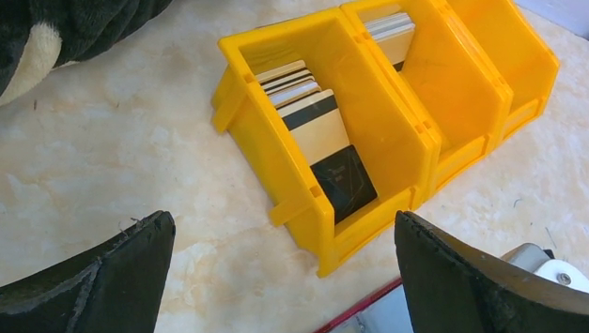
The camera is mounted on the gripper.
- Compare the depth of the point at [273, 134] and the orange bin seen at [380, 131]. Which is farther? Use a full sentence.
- In terms of distance to the camera, between the point at [273, 134] and the orange bin seen at [380, 131] the larger belongs to the orange bin seen at [380, 131].
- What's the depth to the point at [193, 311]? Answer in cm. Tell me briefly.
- From the lens, the point at [193, 311] is about 27.8cm away.
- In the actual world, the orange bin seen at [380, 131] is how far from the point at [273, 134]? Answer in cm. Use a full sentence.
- The actual distance between the orange bin seen at [380, 131] and the point at [273, 134] is close to 11.4cm.
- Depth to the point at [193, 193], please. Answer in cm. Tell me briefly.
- The camera is separated from the point at [193, 193] by 30.9cm.
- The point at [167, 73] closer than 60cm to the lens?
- yes
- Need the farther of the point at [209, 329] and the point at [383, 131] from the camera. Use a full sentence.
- Of the point at [209, 329] and the point at [383, 131], the more remote from the camera is the point at [383, 131].
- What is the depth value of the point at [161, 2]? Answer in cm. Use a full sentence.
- The image puts the point at [161, 2] at a depth of 30.7cm.
